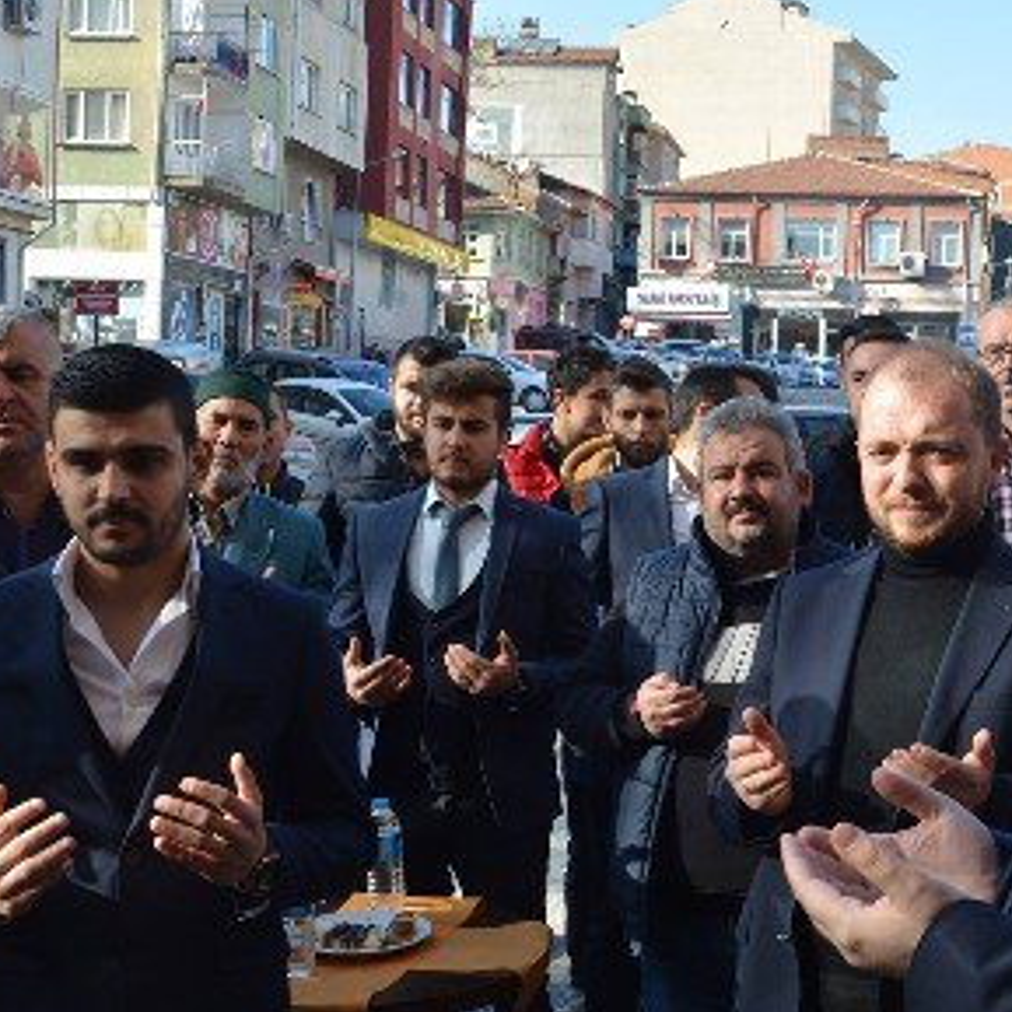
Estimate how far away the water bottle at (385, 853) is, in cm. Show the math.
Opposite edges: (386, 799), (386, 905)
Actual size ≈ 30.2 cm
Size in pixels = 905 − 799 = 106 px
Focal length ≈ 1930 px
Depth = focal length × actual size / size in pixels = 1930 × 30.2 / 106 = 549.9 cm
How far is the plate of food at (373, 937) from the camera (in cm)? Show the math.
Opposite edges: (314, 938), (434, 930)
Actual size ≈ 29.3 cm
Size in pixels = √((434 − 314)² + (938 − 930)²) = 120 px
Depth = focal length × actual size / size in pixels = 1930 × 29.3 / 120 = 471.2 cm
